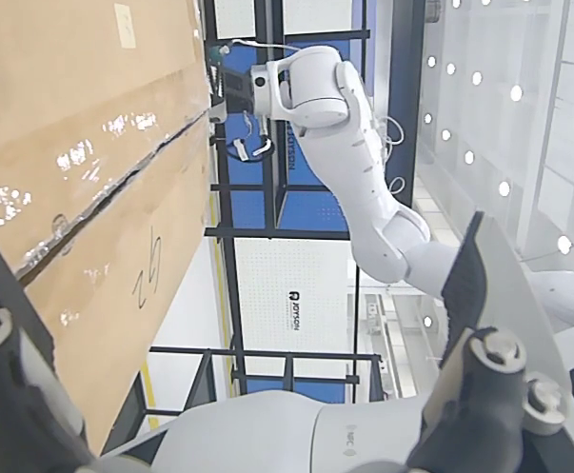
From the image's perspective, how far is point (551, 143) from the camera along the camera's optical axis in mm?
4885

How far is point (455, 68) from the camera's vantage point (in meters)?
5.887

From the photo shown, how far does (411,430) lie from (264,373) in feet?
10.889

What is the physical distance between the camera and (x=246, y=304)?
12.495 feet

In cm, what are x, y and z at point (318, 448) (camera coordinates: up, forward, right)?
(-22.0, 49.0, 3.2)

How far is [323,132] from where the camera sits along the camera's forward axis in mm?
650

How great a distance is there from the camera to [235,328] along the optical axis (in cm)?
390.8

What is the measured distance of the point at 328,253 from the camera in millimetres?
3573

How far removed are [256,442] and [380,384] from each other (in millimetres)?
1326

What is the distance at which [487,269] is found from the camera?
0.103 meters

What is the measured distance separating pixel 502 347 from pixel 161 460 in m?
0.534

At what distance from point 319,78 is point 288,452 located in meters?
0.452

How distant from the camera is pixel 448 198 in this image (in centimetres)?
591.7

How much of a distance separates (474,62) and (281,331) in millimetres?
4152

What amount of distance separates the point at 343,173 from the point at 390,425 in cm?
34.4

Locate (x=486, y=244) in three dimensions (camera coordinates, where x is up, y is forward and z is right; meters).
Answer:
(-0.002, 0.110, 0.047)

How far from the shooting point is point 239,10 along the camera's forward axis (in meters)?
2.915

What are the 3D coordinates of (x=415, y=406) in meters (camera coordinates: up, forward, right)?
(-0.183, 0.515, 0.138)
